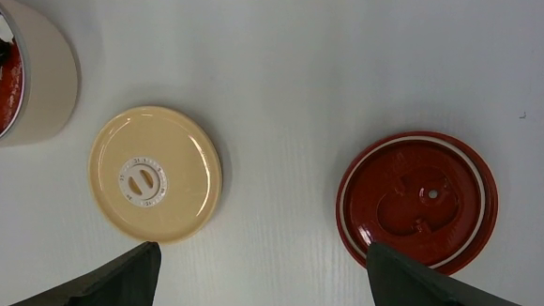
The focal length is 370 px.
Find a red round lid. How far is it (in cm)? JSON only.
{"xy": [417, 194], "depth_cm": 28.1}
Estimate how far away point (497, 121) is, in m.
0.267
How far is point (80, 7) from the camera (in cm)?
29.1
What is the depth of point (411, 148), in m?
0.271
